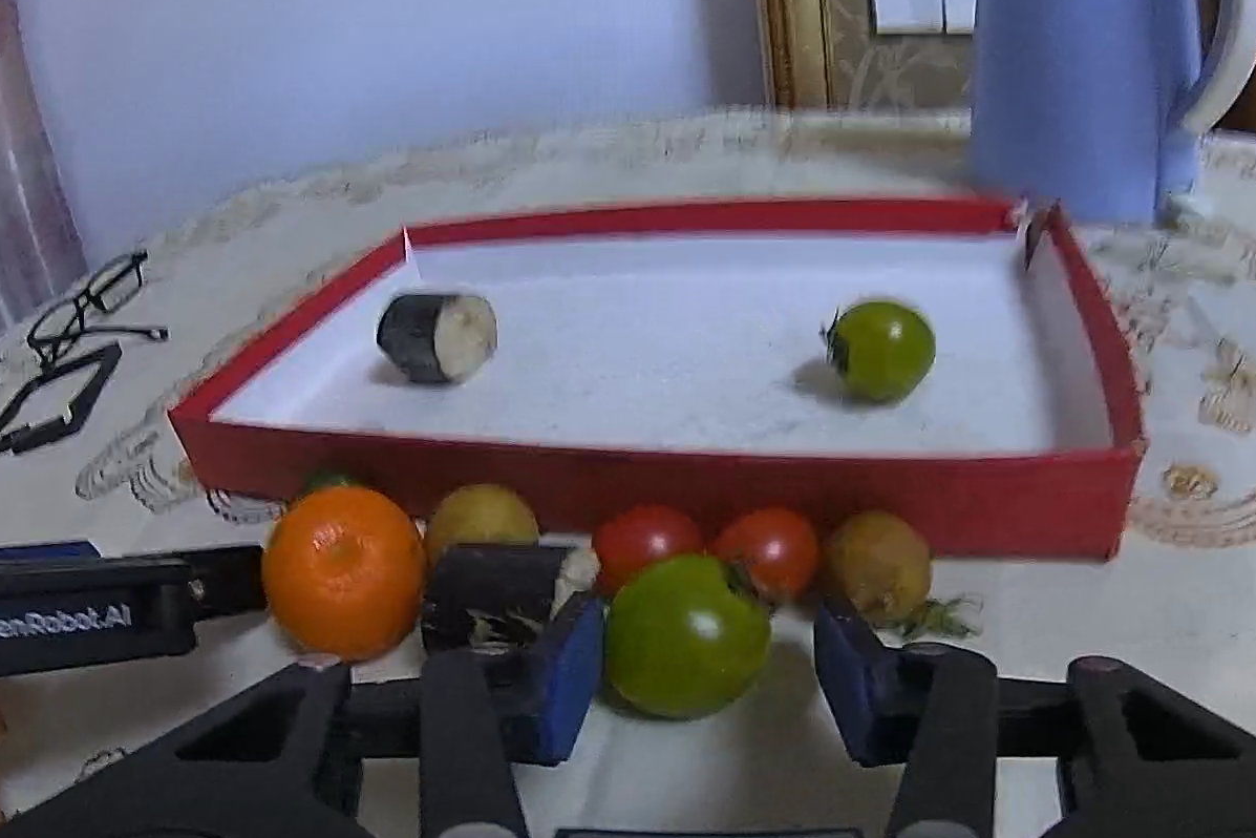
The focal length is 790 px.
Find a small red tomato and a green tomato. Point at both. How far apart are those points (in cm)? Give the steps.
Small red tomato: at (772, 542), depth ≈ 17.9 cm
Green tomato: at (685, 642), depth ≈ 14.7 cm
Offset in the image plane ≈ 2.4 cm
Depth offset = 17.9 − 14.7 = 3.2 cm
Total distance = √(offset in the image plane² + depth offset²) = √(2.4² + 3.2²) = 4.0 cm
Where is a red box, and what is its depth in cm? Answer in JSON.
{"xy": [656, 357], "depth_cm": 30.0}
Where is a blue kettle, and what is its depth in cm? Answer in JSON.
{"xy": [1099, 97], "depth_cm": 35.6}
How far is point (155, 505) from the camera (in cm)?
25.2
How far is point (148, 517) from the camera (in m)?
0.24
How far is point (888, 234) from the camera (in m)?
0.34
